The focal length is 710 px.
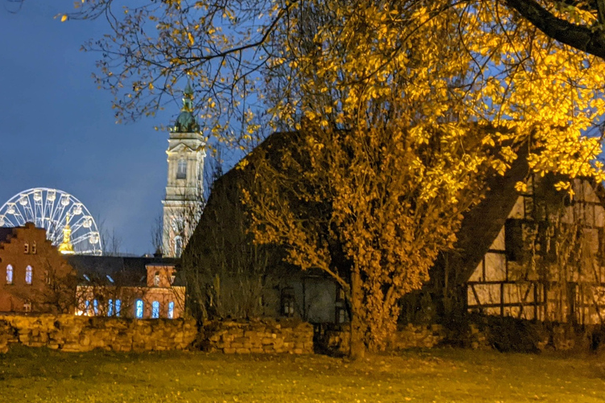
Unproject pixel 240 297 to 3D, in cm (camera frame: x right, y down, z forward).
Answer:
(-202, 312, 2307)

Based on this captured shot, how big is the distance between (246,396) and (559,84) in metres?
7.57

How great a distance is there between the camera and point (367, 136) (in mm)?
16849

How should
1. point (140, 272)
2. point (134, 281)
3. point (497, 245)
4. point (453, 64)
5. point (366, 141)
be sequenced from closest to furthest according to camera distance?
point (453, 64) → point (366, 141) → point (497, 245) → point (134, 281) → point (140, 272)

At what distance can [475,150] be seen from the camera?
16.3 metres

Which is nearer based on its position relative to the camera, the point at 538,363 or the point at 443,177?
the point at 443,177

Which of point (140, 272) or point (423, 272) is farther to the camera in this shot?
point (140, 272)

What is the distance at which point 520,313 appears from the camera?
2582 cm

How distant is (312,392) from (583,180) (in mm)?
18955

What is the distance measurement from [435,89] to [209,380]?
7018mm

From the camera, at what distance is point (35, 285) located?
49507 mm

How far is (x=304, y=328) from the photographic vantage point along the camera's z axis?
1889 centimetres

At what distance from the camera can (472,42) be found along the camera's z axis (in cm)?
1338

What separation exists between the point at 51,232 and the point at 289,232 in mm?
37130

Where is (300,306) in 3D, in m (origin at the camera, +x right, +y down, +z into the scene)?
(-0.10, 4.31, 29.18)

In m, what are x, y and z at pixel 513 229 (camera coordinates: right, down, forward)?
(7.86, 1.05, 26.46)

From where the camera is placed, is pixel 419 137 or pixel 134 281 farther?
pixel 134 281

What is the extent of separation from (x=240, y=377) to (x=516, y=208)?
1633 centimetres

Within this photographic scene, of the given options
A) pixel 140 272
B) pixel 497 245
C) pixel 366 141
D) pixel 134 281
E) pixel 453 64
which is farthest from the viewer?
pixel 140 272

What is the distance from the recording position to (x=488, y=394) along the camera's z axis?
13164mm

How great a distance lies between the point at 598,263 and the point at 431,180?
1435 cm

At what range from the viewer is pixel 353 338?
1722cm

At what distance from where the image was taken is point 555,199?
2696cm
